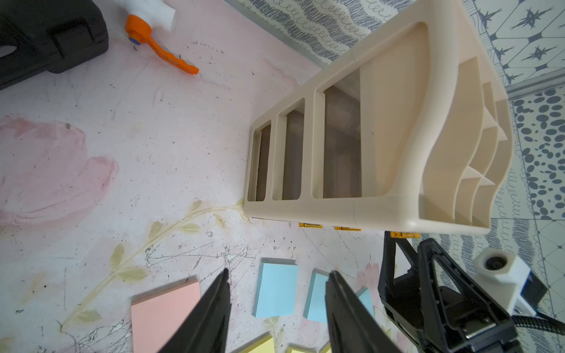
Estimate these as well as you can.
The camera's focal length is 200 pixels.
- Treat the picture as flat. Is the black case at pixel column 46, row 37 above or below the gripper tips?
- Above
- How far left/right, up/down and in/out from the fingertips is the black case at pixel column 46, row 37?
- Left by 21.3 cm, up by 10.9 cm and forward by 15.1 cm
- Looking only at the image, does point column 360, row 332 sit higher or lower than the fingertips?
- Lower
